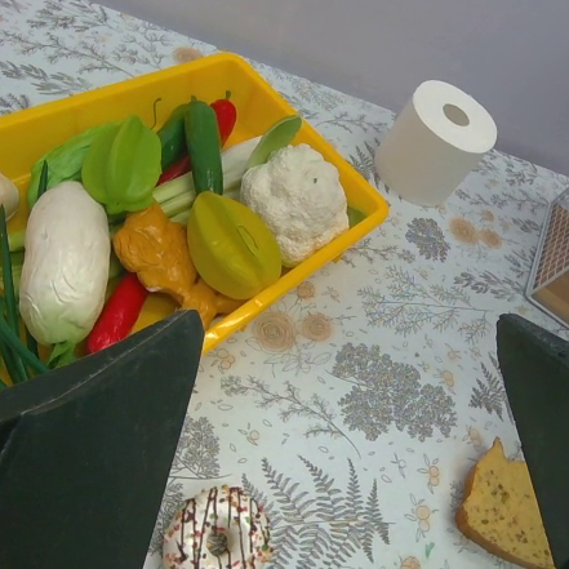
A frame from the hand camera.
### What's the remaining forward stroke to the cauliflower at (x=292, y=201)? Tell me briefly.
Around 23.5 cm to go.

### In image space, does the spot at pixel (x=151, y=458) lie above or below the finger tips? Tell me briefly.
The spot at pixel (x=151, y=458) appears below the finger tips in the picture.

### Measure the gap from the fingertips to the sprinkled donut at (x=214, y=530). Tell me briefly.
Looks like 25.7 cm.

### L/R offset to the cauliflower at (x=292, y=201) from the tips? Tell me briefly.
5.1 cm left or so.

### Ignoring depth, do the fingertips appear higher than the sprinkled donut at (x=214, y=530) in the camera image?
Yes.

